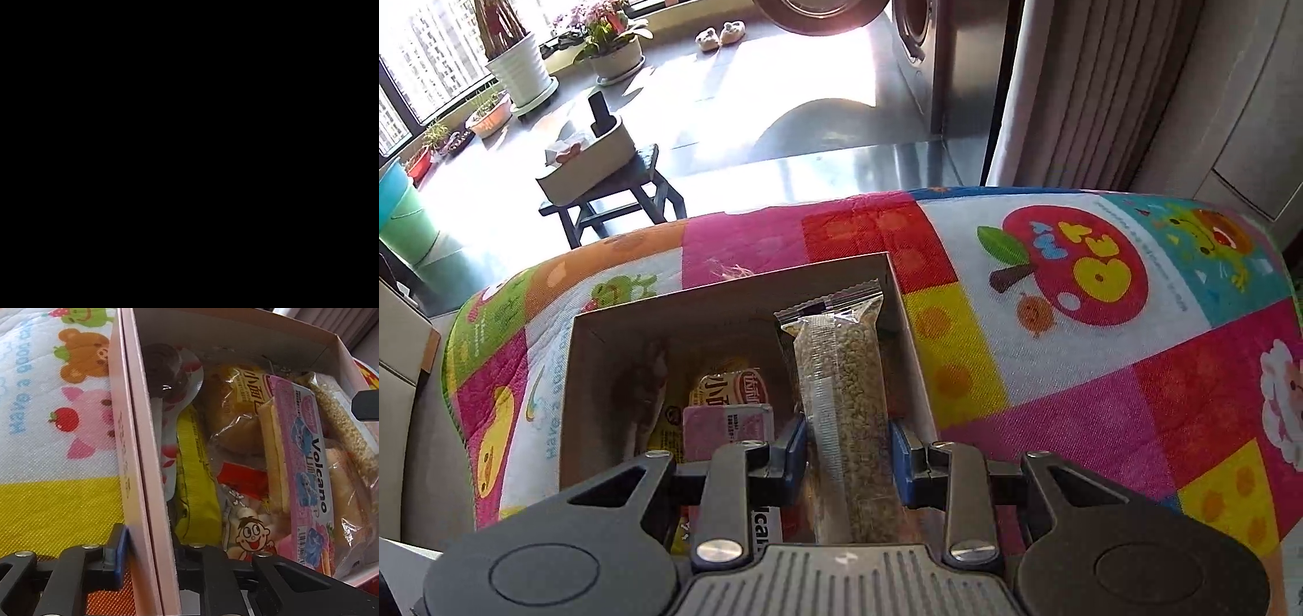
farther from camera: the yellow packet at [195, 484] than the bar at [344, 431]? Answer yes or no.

No.

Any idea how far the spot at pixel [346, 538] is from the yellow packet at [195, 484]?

103 mm.

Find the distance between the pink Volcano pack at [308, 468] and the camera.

173 mm.

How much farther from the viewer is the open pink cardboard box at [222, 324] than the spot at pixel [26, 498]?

46 mm.

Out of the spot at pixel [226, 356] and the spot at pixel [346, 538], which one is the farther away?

The spot at pixel [226, 356].

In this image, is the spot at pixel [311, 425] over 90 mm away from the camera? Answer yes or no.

Yes.

